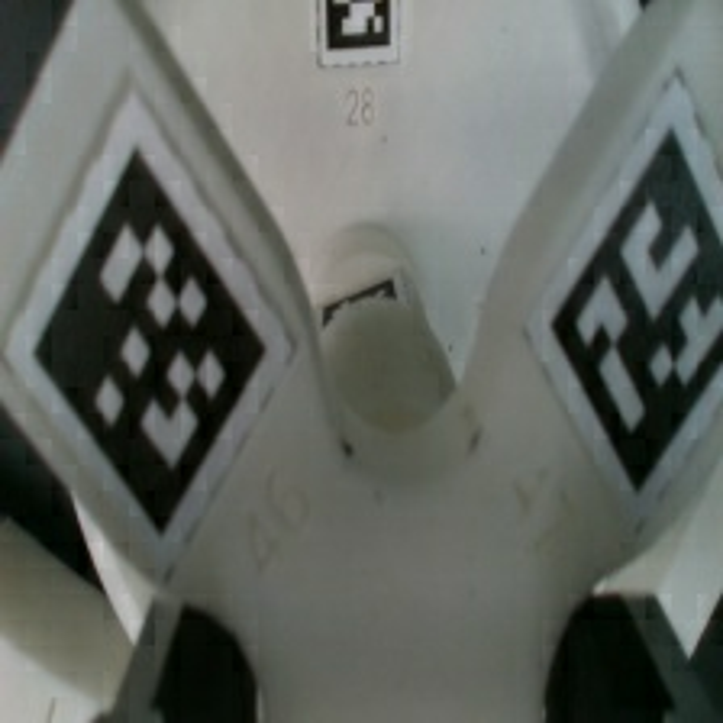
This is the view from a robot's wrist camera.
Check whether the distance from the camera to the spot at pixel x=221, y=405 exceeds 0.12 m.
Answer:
No.
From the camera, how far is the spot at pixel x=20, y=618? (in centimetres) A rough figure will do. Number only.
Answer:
17
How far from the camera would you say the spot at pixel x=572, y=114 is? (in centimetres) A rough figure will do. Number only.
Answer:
17
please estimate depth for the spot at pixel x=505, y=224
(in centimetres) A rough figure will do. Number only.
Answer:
18
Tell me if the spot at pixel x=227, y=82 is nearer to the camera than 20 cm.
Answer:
Yes.
